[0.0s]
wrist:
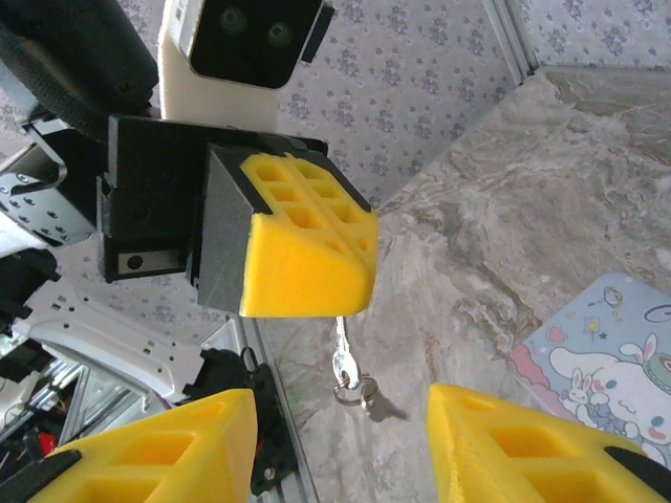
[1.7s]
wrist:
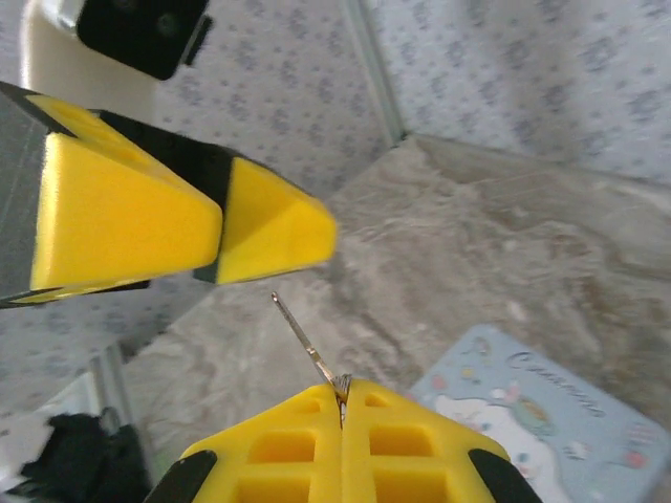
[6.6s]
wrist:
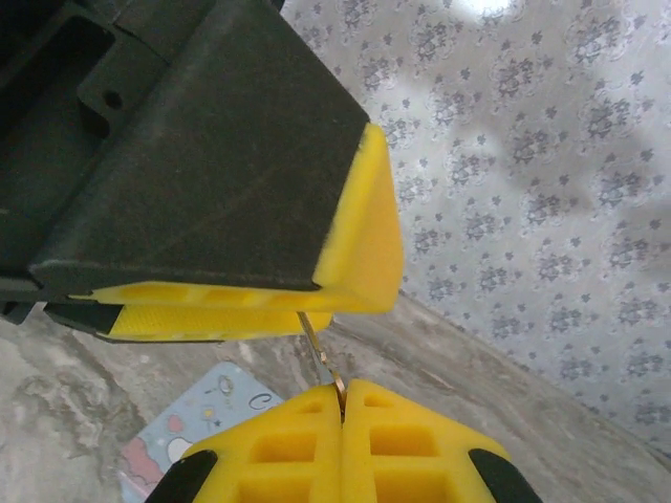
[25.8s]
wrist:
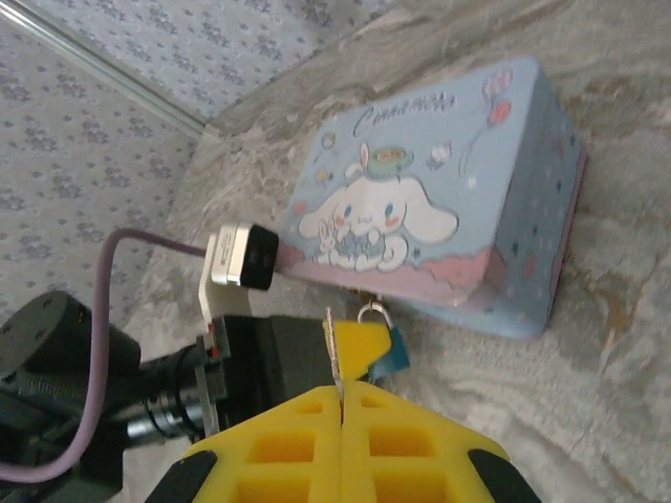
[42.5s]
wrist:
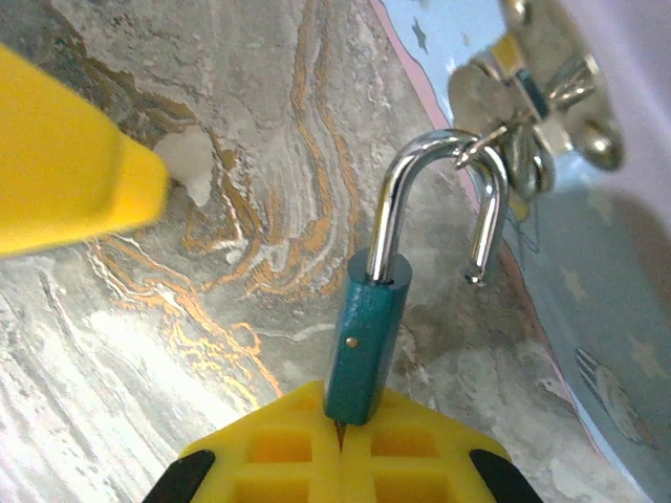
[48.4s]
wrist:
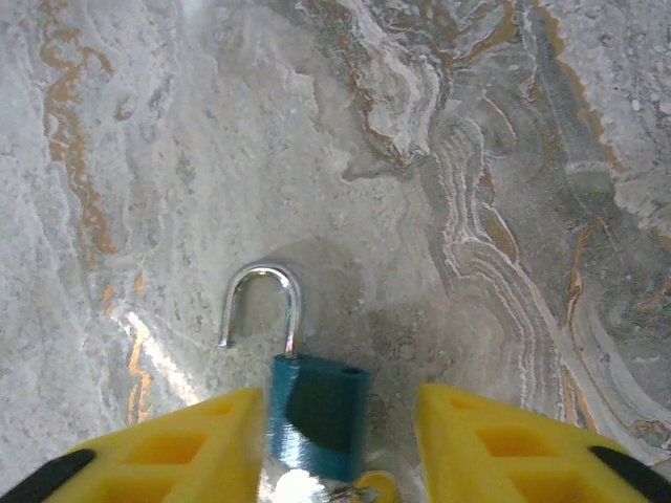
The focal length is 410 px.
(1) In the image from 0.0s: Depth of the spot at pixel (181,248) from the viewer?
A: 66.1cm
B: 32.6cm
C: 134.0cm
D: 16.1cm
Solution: D: 16.1cm
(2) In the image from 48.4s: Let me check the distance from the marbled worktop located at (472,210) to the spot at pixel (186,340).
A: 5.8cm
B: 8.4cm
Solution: B: 8.4cm
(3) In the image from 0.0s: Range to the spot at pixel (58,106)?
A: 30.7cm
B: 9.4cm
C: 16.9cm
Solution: C: 16.9cm
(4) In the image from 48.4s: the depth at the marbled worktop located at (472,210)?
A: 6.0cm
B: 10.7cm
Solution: B: 10.7cm
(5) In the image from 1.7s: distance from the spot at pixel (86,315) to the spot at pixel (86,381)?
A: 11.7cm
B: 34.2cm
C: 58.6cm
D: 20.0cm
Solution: A: 11.7cm
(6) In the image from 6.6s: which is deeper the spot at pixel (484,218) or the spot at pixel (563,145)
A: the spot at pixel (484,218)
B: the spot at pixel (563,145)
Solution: A: the spot at pixel (484,218)
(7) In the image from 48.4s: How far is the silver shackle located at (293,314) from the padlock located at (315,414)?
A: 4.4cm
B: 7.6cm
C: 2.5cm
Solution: C: 2.5cm
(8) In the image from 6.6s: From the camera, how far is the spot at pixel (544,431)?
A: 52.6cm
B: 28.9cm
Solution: A: 52.6cm
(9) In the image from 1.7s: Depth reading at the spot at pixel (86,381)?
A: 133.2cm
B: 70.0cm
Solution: B: 70.0cm
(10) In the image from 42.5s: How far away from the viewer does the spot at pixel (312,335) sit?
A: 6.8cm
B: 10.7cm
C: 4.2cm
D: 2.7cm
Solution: B: 10.7cm
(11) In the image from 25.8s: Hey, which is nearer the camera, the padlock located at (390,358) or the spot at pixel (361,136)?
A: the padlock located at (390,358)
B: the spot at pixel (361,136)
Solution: A: the padlock located at (390,358)
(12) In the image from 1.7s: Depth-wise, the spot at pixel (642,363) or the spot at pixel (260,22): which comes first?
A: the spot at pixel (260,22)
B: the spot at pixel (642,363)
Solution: B: the spot at pixel (642,363)
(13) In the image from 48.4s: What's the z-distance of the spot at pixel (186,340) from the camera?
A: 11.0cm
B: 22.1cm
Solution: A: 11.0cm
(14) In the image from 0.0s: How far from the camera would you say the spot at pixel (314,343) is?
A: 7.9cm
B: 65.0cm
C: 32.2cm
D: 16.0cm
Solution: B: 65.0cm
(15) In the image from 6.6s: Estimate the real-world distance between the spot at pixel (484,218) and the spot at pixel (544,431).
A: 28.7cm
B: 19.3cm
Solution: A: 28.7cm
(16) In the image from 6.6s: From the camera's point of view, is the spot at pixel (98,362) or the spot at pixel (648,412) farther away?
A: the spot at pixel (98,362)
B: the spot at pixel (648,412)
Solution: B: the spot at pixel (648,412)
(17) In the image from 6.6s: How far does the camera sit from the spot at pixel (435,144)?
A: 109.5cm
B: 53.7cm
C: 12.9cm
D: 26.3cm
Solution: B: 53.7cm
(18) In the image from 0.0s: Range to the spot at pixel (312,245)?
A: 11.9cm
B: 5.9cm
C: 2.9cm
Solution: A: 11.9cm
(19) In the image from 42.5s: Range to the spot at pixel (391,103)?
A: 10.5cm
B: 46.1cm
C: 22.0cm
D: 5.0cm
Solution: A: 10.5cm
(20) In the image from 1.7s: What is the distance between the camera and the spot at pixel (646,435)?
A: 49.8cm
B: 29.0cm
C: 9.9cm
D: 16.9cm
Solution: B: 29.0cm
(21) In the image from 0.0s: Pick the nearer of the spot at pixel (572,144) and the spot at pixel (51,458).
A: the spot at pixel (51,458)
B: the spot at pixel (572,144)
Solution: A: the spot at pixel (51,458)
